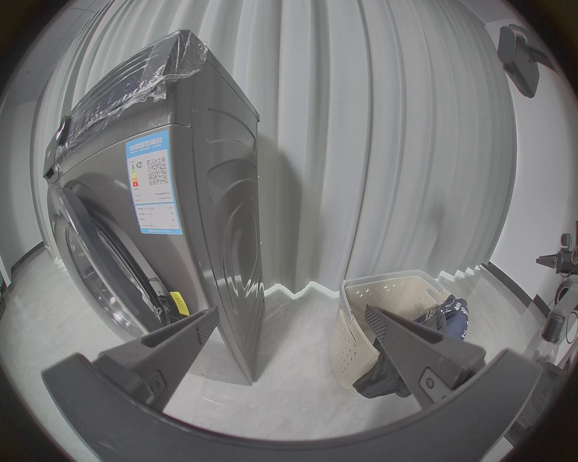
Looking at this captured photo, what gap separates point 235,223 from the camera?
0.298m

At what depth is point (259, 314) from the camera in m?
0.569

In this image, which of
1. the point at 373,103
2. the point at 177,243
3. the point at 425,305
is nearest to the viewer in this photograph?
the point at 177,243

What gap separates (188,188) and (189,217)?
0.031m

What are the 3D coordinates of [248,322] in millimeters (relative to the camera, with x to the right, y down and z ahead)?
(-112, 260, 398)

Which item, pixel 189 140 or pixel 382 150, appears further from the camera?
pixel 382 150

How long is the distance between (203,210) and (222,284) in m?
0.128

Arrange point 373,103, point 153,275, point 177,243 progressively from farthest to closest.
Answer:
1. point 373,103
2. point 153,275
3. point 177,243

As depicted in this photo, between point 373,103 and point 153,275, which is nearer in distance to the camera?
point 153,275

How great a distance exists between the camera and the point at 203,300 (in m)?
0.194

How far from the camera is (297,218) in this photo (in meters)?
0.663

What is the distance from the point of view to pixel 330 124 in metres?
0.575

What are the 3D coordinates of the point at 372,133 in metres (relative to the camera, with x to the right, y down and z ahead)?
(0.370, -0.428, 0.570)

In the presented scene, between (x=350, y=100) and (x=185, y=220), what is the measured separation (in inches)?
28.15

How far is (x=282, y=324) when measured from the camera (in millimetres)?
658

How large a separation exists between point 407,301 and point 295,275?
524 mm

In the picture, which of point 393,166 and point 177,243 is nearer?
point 177,243

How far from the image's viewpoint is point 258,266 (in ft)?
1.835

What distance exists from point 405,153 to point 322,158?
1.409 ft

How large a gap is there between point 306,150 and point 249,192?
0.303 meters

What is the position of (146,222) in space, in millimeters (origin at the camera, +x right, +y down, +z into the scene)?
(-166, -10, 144)

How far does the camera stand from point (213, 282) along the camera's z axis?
20.7 cm

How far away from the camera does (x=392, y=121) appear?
50.2 cm
